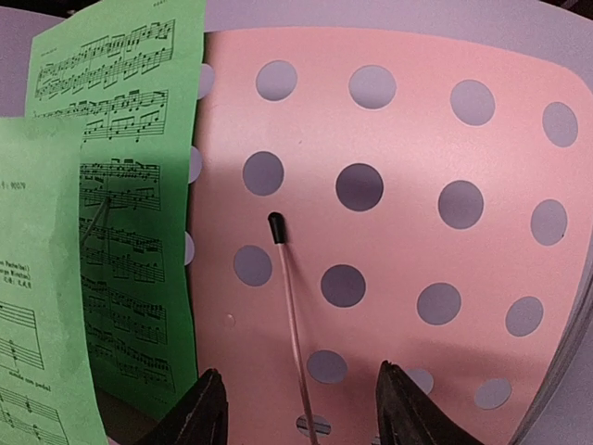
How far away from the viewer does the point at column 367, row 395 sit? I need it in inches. That's 5.4 inches.
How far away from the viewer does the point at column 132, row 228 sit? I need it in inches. That's 6.5 inches.
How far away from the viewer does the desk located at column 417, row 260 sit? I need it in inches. That's 4.9 inches.
